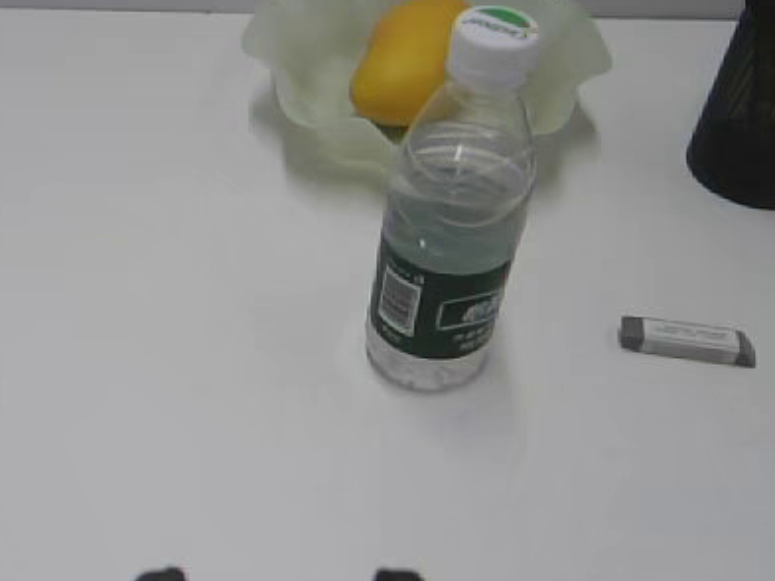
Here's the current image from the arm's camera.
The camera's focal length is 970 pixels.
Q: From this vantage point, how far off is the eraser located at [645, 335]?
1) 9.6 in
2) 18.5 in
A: 2
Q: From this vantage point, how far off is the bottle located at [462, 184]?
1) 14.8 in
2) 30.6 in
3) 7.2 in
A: 1
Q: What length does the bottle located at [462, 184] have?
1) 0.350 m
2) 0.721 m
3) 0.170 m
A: 3
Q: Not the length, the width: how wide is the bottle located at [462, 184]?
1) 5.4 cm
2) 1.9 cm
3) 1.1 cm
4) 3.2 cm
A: 1
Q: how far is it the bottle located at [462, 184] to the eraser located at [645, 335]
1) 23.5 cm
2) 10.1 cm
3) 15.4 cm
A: 3
